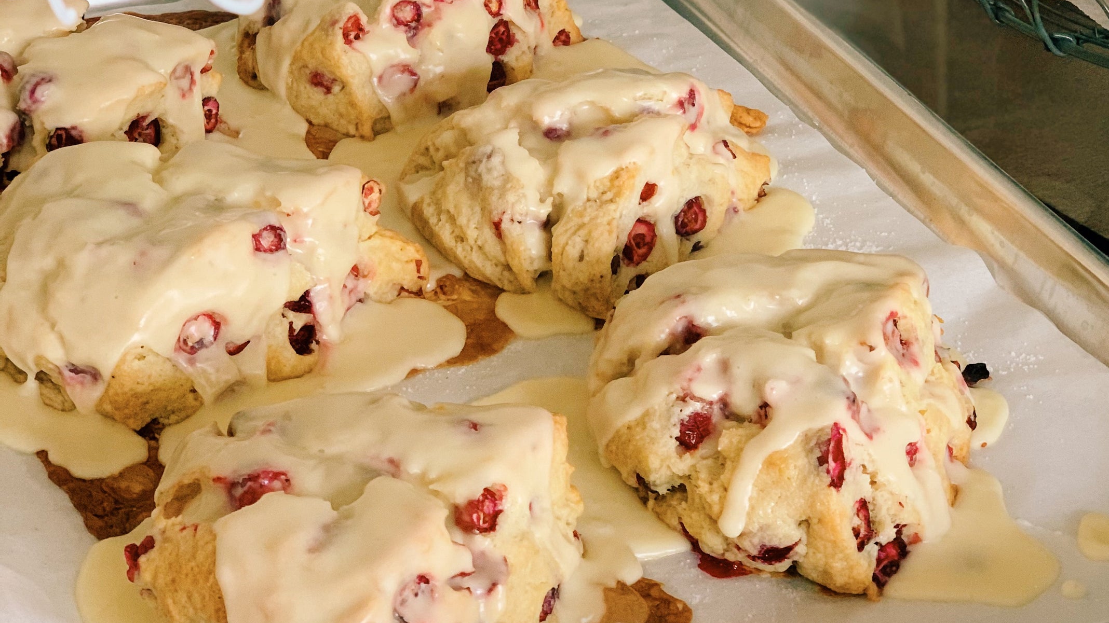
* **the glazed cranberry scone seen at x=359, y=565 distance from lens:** 25.6 inches
